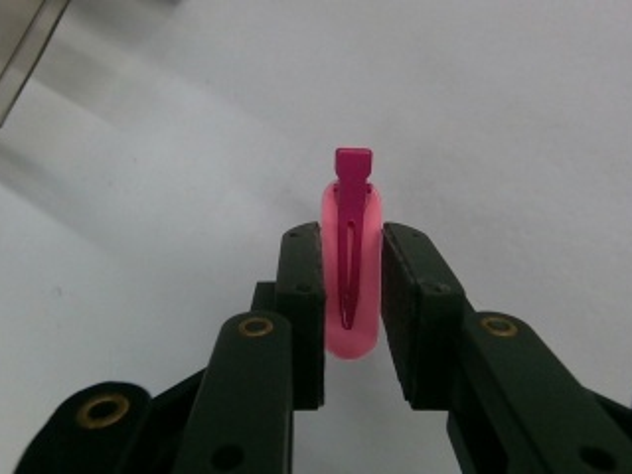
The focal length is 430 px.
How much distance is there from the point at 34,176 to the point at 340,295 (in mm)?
122

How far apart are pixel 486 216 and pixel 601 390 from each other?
0.062 m

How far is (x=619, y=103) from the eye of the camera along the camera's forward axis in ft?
0.457

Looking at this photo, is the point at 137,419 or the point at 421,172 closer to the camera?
the point at 137,419

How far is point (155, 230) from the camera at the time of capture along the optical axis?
0.144m

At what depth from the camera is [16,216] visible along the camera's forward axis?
14.8 cm

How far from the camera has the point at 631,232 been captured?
133 mm

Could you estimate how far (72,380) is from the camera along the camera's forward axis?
5.48 inches

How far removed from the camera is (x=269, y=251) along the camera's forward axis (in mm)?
140

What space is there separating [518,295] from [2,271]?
0.559 feet

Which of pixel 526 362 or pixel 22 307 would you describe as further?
pixel 22 307

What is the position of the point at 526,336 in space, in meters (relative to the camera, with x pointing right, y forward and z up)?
(0.034, 0.069, -0.016)

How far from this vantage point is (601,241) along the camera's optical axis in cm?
13.4

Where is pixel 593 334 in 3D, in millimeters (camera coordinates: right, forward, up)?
(85, 130, -30)

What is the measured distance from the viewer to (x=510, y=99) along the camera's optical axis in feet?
0.465

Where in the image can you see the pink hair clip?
[352,267]

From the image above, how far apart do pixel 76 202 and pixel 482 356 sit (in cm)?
13.9
